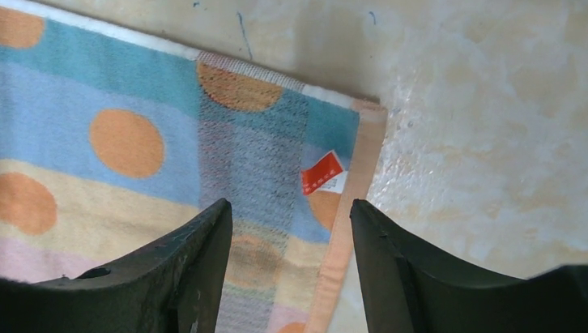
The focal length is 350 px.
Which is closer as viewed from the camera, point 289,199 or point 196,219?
point 196,219

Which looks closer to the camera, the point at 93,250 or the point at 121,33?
the point at 121,33

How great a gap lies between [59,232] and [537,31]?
1.009 ft

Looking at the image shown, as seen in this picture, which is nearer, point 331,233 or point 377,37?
point 377,37

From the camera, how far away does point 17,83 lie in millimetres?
203

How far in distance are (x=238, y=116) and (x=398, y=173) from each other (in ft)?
0.318

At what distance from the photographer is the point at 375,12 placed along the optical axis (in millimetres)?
171

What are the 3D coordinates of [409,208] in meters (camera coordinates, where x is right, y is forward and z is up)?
(0.069, 0.207, -0.025)

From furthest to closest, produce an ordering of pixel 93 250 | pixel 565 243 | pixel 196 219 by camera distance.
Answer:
1. pixel 93 250
2. pixel 565 243
3. pixel 196 219

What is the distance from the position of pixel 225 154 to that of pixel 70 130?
0.311 ft

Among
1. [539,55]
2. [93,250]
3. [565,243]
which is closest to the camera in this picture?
[539,55]

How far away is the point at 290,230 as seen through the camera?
22.0 cm

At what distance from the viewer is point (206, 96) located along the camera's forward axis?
0.637 ft

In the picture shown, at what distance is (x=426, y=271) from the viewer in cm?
7.3

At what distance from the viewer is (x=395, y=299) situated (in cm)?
8.5

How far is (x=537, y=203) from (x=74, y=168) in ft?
0.914

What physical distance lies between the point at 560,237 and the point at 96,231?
29.1 cm

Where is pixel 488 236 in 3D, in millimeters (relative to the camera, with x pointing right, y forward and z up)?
(118, 208, -42)

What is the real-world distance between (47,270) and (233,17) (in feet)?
0.719

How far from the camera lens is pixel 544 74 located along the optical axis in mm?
173

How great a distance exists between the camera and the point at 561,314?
1.46 inches

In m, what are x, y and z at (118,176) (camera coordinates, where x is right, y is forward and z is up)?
(-0.108, 0.218, -0.006)

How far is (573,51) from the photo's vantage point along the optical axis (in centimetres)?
16.7
